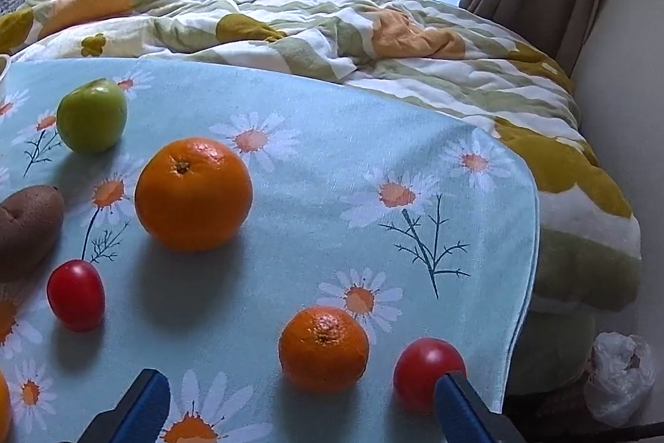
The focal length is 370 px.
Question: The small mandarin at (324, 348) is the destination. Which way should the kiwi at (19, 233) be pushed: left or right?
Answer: right

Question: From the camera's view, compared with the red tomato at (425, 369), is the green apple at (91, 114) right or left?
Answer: left

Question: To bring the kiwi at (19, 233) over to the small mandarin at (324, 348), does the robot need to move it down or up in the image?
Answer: down

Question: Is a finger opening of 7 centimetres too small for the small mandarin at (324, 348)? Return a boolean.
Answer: false

